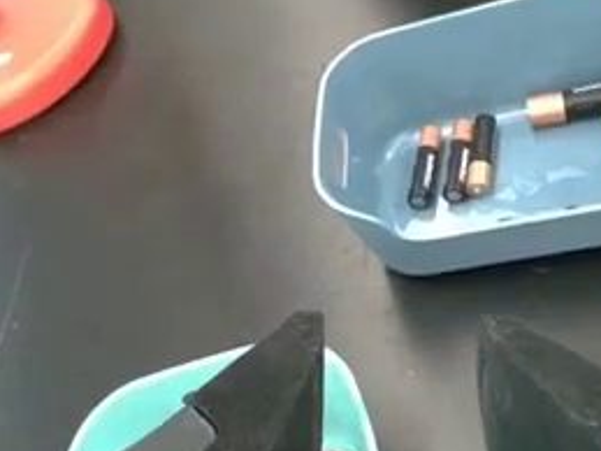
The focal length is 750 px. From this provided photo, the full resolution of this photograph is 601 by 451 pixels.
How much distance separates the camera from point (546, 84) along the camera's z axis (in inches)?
13.07

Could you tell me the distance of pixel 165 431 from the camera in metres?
0.070

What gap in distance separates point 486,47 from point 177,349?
0.641 feet

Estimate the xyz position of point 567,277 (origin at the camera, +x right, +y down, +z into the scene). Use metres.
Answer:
(0.108, 0.021, 0.300)

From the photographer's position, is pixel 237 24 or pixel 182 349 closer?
pixel 182 349

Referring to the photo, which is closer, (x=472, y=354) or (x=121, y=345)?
(x=472, y=354)

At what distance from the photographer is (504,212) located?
1.054 ft

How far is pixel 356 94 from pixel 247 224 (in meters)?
0.097

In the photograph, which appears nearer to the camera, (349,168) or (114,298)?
(349,168)

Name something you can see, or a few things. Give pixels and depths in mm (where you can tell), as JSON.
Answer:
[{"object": "teal tray", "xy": [121, 426]}, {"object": "blue tray", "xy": [539, 175], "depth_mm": 325}]

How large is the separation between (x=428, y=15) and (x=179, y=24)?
7.42 inches

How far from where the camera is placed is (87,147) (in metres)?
0.485

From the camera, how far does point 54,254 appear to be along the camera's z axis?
0.431 meters

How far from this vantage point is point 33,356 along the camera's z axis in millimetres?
389

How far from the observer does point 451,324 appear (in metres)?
0.308

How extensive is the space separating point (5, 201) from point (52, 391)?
6.34 inches

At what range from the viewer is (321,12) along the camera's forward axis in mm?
481

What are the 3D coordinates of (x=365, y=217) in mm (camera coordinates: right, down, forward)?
(25, -3, 289)
